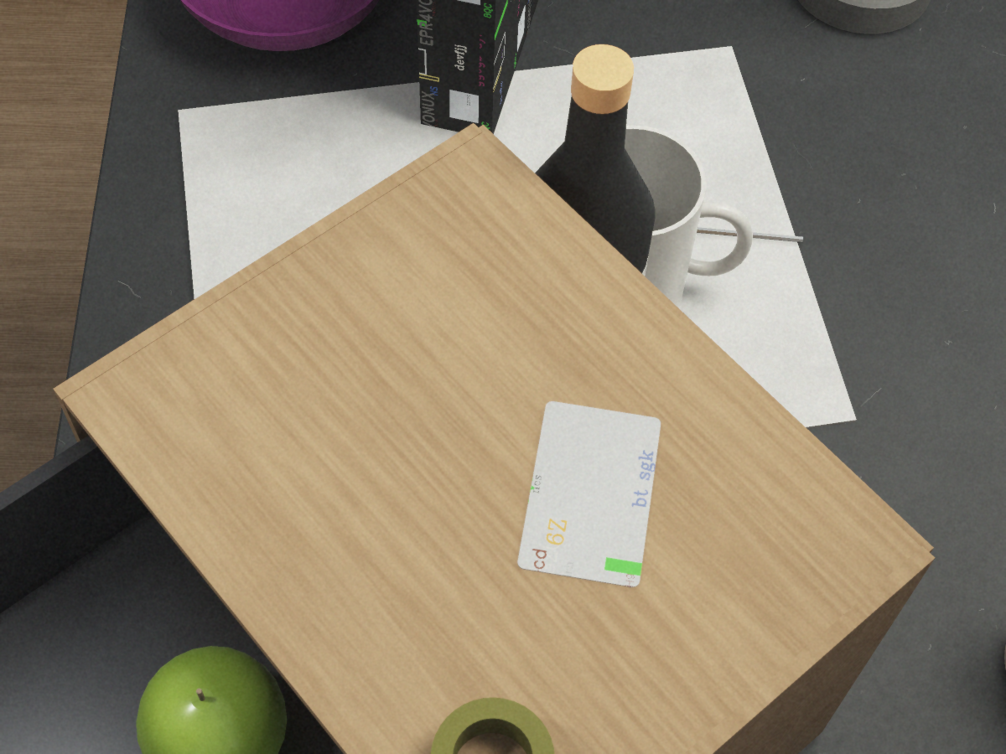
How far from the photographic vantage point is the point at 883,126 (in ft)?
3.703

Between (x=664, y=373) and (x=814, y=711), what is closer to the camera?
(x=664, y=373)

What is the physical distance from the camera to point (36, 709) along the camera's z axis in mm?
752

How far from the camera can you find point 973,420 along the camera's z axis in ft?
3.288

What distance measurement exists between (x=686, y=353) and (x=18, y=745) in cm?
37.4

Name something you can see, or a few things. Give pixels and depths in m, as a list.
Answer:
- card (590,494): 0.689 m

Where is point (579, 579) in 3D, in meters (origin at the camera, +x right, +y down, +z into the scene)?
(0.034, 0.089, 0.669)

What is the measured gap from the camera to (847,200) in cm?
109.3

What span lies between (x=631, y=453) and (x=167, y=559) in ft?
0.849

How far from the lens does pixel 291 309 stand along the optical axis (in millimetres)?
737

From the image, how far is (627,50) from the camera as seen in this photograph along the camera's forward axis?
3.810ft

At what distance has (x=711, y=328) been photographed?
3.381 ft

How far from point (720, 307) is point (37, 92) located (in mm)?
1179

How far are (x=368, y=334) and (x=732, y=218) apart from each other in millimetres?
326

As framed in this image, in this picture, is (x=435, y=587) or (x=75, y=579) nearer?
(x=435, y=587)

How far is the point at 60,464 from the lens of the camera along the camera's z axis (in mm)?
725

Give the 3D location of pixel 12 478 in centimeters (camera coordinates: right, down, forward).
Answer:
(-52.4, 10.9, 163.7)
